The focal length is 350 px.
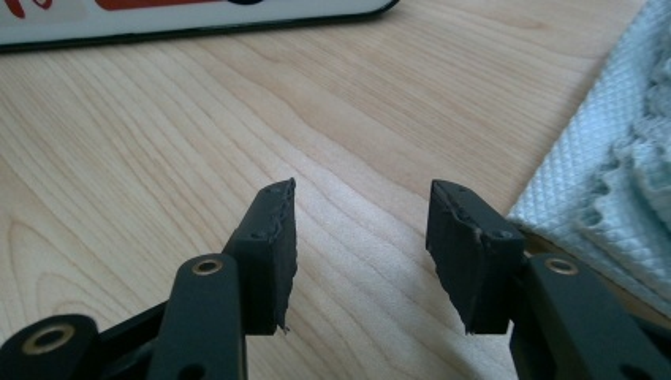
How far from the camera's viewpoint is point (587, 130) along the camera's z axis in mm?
117

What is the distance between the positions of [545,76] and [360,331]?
132 millimetres

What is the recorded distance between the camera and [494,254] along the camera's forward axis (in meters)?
0.068

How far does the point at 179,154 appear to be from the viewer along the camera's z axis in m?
0.146

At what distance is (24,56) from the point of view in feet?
0.620

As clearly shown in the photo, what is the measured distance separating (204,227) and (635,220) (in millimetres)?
133

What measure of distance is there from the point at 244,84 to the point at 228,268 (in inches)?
4.68

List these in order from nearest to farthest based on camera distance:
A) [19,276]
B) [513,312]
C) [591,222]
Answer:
[513,312]
[591,222]
[19,276]

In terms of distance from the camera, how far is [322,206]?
128mm

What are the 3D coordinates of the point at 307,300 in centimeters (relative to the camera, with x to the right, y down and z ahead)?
(-0.8, 3.5, 11.0)

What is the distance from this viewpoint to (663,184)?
0.286 feet

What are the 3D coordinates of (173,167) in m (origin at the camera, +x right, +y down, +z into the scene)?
(-0.067, -0.010, 0.143)

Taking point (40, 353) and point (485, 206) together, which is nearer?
point (40, 353)

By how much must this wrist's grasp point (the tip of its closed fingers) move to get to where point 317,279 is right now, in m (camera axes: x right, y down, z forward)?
(-0.014, 0.023, 0.001)

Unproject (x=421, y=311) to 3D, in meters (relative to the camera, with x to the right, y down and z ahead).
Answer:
(0.027, 0.037, 0.105)

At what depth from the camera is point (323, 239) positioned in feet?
0.393

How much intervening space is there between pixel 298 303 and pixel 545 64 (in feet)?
0.480

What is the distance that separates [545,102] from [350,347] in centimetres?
12.4

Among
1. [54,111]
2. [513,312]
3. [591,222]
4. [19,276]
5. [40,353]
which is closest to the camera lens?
[40,353]

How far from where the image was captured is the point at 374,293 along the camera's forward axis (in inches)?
4.29

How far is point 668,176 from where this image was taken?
87mm

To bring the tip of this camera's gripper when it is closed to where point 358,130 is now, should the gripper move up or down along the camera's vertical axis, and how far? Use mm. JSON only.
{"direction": "up", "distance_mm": 31}

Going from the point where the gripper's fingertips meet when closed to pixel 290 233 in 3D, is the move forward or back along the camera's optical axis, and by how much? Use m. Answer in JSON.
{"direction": "back", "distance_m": 0.026}

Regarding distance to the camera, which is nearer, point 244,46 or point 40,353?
point 40,353

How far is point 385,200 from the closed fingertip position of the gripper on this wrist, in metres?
0.018

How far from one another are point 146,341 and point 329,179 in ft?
0.274

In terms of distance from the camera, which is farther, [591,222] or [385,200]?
[385,200]
